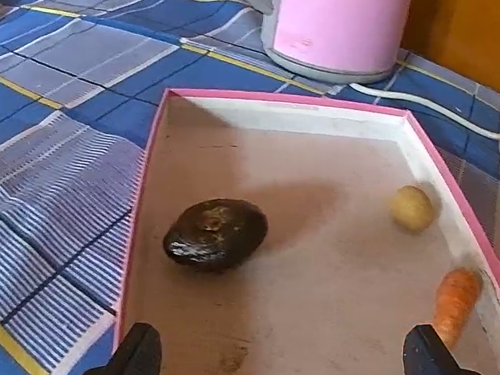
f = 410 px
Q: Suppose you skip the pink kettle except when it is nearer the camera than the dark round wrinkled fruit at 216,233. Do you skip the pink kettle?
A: Yes.
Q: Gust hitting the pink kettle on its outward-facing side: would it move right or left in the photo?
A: Left.
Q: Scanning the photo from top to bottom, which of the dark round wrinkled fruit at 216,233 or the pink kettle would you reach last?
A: The dark round wrinkled fruit.
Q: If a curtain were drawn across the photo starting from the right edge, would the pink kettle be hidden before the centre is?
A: Yes.
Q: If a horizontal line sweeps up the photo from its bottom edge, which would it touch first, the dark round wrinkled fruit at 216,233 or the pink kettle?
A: The dark round wrinkled fruit.
